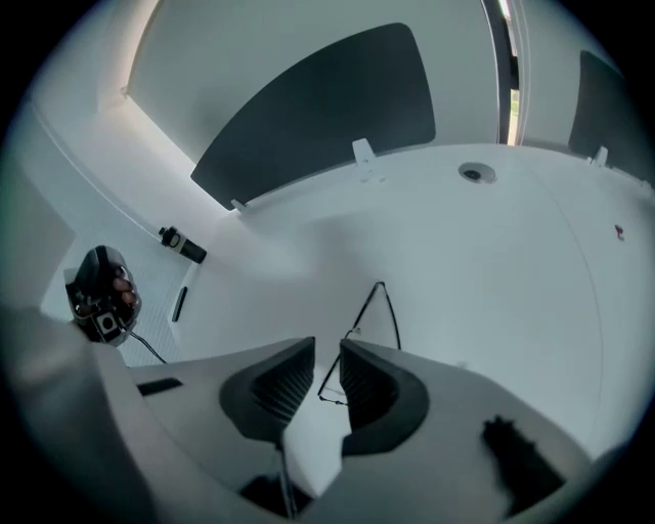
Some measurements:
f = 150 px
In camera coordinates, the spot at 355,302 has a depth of 180 mm.
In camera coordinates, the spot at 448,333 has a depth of 119 mm.
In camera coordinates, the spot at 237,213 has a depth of 591 mm.
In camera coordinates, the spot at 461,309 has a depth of 124 mm.
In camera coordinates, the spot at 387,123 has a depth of 235 mm.
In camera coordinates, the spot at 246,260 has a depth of 351 mm.
